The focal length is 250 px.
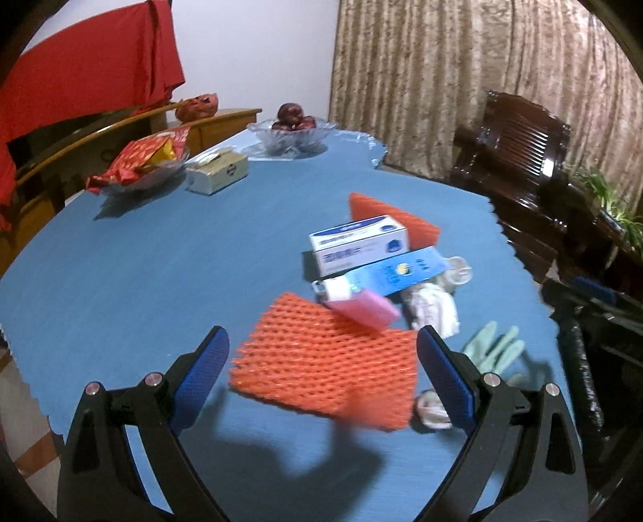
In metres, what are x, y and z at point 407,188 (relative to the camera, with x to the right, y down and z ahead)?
(0.175, -0.160, 0.487)

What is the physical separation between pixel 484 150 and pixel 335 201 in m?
1.63

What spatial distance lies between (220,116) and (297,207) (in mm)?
1140

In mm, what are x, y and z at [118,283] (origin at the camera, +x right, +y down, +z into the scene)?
(-289, 28, 258)

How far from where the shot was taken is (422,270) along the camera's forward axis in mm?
249

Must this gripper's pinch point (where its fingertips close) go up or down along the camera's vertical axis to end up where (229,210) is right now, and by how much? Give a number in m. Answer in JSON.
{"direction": "up", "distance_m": 0.130}

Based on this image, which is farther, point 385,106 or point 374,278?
point 385,106

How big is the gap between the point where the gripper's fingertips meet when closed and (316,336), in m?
0.08

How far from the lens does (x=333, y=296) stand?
0.777 ft

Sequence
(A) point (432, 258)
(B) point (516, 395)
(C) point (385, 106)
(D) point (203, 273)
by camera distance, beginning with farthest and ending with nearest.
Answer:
(C) point (385, 106) > (D) point (203, 273) > (A) point (432, 258) > (B) point (516, 395)

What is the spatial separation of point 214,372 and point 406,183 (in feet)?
1.69

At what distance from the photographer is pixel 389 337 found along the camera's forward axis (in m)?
0.21

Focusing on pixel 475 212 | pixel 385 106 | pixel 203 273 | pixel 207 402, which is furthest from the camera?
pixel 385 106

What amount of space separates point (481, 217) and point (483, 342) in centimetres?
33.8

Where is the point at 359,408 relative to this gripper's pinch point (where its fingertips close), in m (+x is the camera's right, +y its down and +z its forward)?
(0.026, 0.071, 0.028)

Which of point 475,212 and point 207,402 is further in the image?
point 475,212

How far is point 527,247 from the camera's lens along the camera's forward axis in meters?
1.02

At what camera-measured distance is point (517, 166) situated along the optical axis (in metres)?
1.25

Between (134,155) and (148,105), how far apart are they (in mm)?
673

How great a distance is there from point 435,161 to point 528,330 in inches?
83.62

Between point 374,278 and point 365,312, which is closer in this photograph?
point 365,312

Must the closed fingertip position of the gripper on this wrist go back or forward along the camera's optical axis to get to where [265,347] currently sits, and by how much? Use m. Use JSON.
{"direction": "forward", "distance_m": 0.050}

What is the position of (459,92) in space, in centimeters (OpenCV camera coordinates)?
(112.6, -142.9, 146.6)

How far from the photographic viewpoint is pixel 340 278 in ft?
0.81

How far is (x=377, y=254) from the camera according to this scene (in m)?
0.27

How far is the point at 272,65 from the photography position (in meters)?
1.52

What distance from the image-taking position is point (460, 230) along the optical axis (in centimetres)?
39.4
